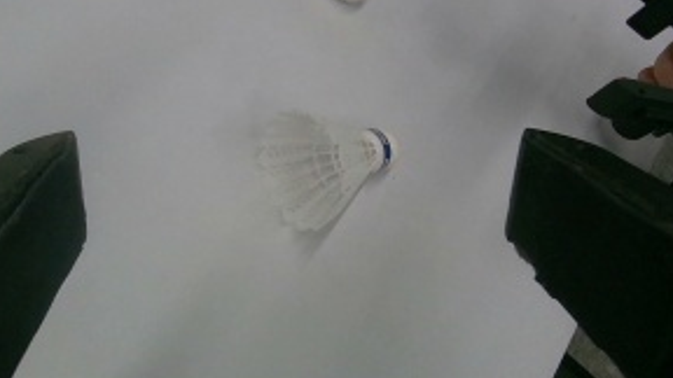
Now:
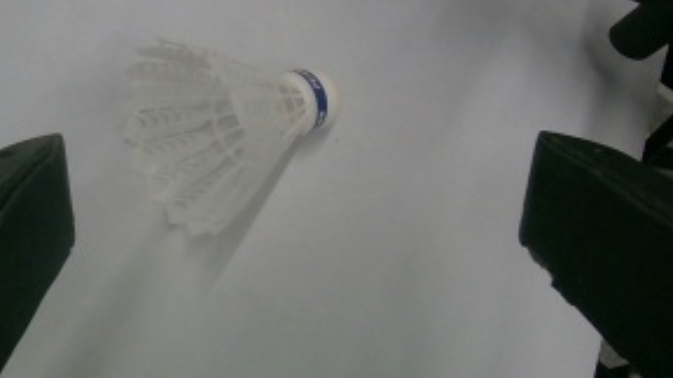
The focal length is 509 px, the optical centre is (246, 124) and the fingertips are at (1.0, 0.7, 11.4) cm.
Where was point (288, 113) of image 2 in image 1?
[365, 158]
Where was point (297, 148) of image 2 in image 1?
[368, 180]
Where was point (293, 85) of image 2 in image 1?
[369, 140]
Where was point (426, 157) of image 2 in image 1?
[458, 195]
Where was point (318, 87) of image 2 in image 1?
[386, 143]
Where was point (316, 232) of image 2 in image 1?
[375, 238]
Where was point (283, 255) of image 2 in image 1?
[353, 250]
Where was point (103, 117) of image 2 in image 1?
[244, 149]
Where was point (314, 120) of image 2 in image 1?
[381, 164]
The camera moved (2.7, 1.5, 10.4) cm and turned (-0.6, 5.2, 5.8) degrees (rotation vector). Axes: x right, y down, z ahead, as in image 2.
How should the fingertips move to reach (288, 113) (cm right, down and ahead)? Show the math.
In image 1: (365, 158)
Lens distortion: small
With the camera's turn undone = (365, 158) rotated by (0.6, -5.2, -5.8) degrees = (320, 142)
Disparity in x = 320 - 288 = 32 px
Pixels from centre = 320 - 246 = 74 px
Depth = (focal length * move right - pixels from centre * move ahead) / disparity = (509 * 2.7 - 74 * 10.4) / 32 = (1374.3 - 769.6) / 32 = 604.7 / 32 = 18.9 cm
Right of the camera = (x - centre x) * depth / focal length = (288 - 246) * 18.9 / 509 = 1.6 cm
Down from the camera = (y - centre y) * depth / focal length = (113 - 124) * 18.9 / 509 = -0.4 cm
Offset = (right, down, depth) - fingertips = (1.6, -0.4, 18.9) - (1.0, 0.7, 11.4) = (0.6, -1.1, 7.5) cm
If I closed now, would that point be between the fingertips? no
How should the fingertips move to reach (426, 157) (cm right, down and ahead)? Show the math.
In image 1: (458, 195)
Lens distortion: small
With the camera's turn undone = (458, 195) rotated by (0.6, -5.2, -5.8) degrees = (411, 169)
Disparity in x = 411 - 426 = -15 px
Pixels from centre = 411 - 246 = 165 px
Depth = (focal length * move right - pixels from centre * move ahead) / disparity = (509 * 2.7 - 165 * 10.4) / (-15) = (1374.3 - 1716) / (-15) = -341.7 / (-15) = 22.8 cm
Right of the camera = (x - centre x) * depth / focal length = (426 - 246) * 22.8 / 509 = 8.1 cm
Down from the camera = (y - centre y) * depth / focal length = (157 - 124) * 22.8 / 509 = 1.5 cm
Offset = (right, down, depth) - fingertips = (8.1, 1.5, 22.8) - (1.0, 0.7, 11.4) = (7.1, 0.8, 11.4) cm
If I closed now, would that point be between the fingertips? no
